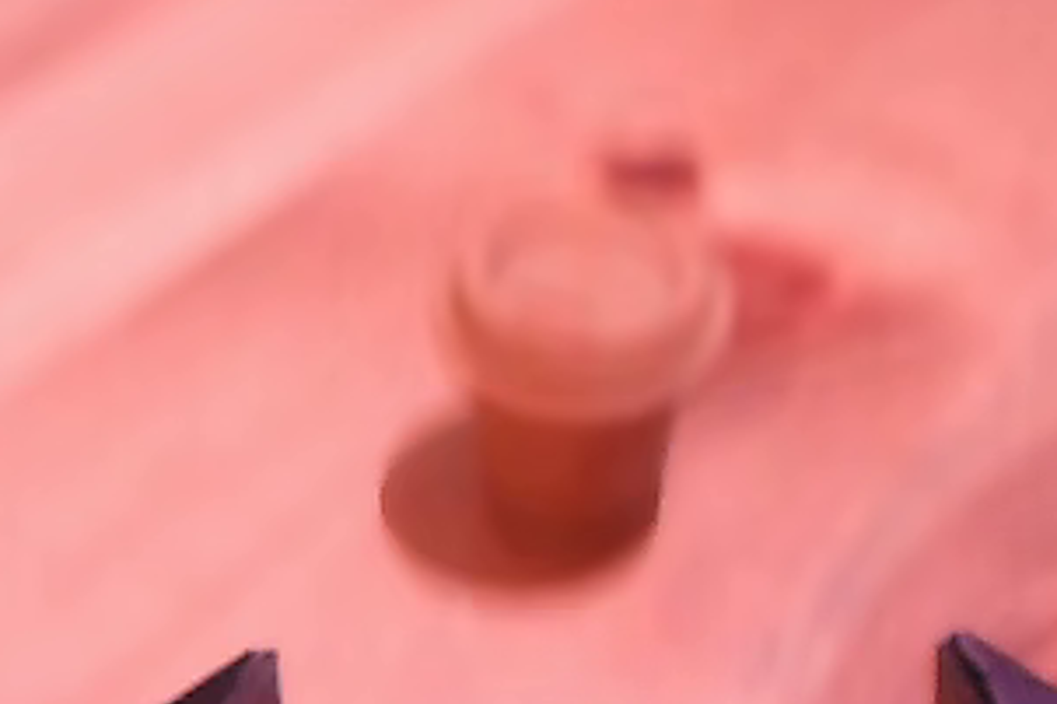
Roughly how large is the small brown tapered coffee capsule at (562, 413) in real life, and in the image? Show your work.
True size ~ 3.9 cm
Endpoints: (531, 539), (613, 209)
Size in the image = sqrt((613 - 531)**2 + (539 - 209)**2) = 340 px
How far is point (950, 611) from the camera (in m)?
0.174
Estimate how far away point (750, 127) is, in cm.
23.7
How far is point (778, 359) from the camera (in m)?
0.202
